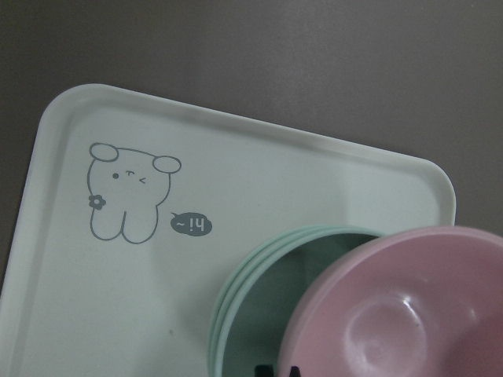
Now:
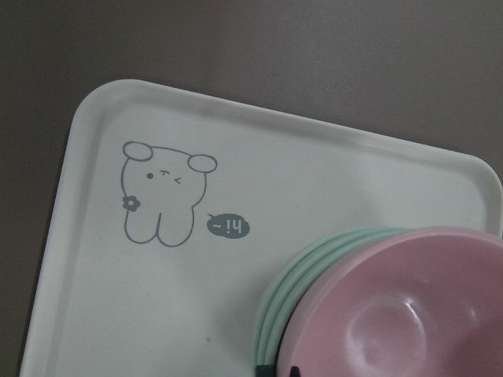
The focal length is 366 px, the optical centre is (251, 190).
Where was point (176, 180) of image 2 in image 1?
[141, 180]
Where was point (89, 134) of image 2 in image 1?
[56, 136]
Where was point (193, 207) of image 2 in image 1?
[158, 206]
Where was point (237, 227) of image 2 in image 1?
[200, 225]
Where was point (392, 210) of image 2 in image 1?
[349, 211]
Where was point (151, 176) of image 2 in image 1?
[116, 176]
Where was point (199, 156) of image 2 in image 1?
[163, 157]
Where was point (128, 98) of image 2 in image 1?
[95, 101]
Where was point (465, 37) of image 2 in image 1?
[423, 47]
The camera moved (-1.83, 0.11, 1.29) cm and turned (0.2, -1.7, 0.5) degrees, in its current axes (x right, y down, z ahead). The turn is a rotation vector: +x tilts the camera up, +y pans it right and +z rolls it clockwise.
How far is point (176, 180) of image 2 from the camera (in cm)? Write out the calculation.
Match in image 1: (141, 180)
Lens distortion: small
Without the rotation = (141, 180) rotated by (-0.2, 1.7, -0.5) degrees = (153, 182)
Parallax in x = 153 - 176 = -23 px
Pixels from centre = 153 - 251 = -98 px
Depth = (focal length · move right - pixels from centre · move ahead) / parallax = (366 · (-1.83) - (-98) · 1.29) / (-23) = (-669.78 - (-126.42)) / (-23) = -543.36 / (-23) = 23.6 cm
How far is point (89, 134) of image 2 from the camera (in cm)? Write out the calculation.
Match in image 1: (56, 136)
Lens distortion: small
Without the rotation = (56, 136) rotated by (-0.2, 1.7, -0.5) degrees = (69, 140)
Parallax in x = 69 - 89 = -20 px
Pixels from centre = 69 - 251 = -182 px
Depth = (focal length · move right - pixels from centre · move ahead) / parallax = (366 · (-1.83) - (-182) · 1.29) / (-20) = (-669.78 - (-234.78)) / (-20) = -435 / (-20) = 21.8 cm
